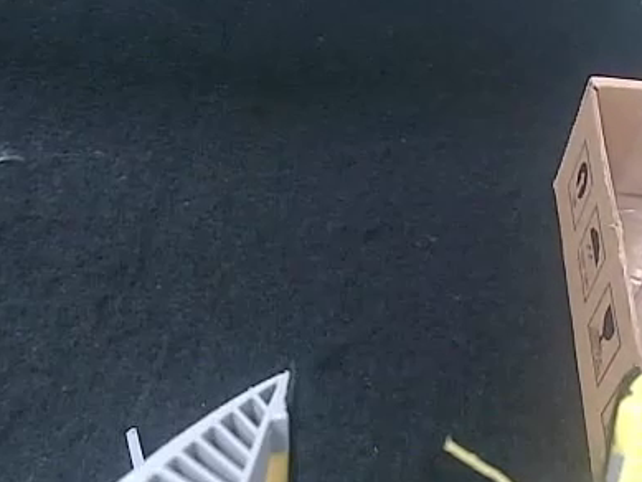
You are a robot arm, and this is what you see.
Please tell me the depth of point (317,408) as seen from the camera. 22.8 cm
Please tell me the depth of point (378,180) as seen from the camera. 28.9 cm
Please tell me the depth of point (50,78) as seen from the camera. 32.1 cm
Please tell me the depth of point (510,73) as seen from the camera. 33.3 cm
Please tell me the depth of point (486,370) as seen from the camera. 23.7 cm
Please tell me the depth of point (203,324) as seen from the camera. 24.6 cm
